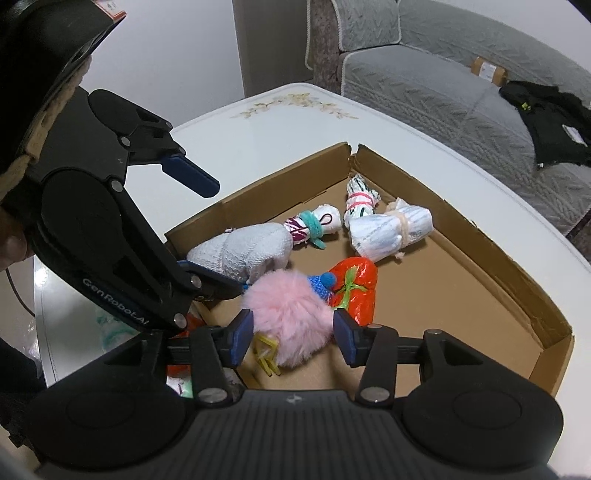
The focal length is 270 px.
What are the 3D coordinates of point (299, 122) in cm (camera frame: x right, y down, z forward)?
(-0.1, -18.7, 36.4)

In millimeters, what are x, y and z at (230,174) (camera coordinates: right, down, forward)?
(-81, -92, 305)

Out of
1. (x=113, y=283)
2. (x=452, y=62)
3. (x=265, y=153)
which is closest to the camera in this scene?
(x=113, y=283)

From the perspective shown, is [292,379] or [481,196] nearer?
[292,379]

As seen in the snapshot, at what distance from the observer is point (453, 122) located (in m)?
0.68

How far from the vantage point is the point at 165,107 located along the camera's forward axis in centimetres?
84.7

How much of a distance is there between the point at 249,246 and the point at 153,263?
0.265 feet

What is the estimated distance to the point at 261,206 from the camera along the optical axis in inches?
9.05

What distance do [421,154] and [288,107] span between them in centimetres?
22.1

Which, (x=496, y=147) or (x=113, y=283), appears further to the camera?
(x=496, y=147)

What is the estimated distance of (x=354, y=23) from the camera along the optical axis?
28.55 inches

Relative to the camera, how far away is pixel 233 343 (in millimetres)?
91

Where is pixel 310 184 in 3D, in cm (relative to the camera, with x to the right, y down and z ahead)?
(1.0, -6.4, 25.0)

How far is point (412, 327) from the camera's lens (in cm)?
18.3

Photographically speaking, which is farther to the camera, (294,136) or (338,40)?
(338,40)

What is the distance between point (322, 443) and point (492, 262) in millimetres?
211

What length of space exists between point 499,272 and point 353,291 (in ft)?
0.42

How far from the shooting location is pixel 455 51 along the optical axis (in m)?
0.75

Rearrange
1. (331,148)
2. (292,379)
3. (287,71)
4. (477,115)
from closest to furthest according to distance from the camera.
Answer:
(292,379)
(331,148)
(477,115)
(287,71)

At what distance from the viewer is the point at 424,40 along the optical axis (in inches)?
32.06

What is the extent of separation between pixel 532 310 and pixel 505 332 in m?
0.03

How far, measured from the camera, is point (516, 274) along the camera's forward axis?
0.544 feet

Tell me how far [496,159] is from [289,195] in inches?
29.76
